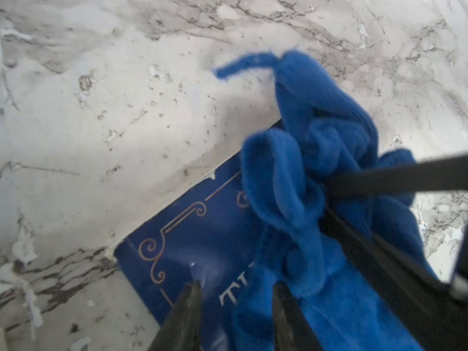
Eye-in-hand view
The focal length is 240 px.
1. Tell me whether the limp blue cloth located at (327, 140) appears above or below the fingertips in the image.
Above
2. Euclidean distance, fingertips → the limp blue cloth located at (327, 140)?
7.1 cm
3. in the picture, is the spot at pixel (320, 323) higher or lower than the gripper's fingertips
Lower
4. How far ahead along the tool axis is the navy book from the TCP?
1.5 cm
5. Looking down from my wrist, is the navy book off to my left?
Yes
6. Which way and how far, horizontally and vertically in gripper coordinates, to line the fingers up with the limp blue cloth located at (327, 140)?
Right: 4.2 cm, up: 4.8 cm
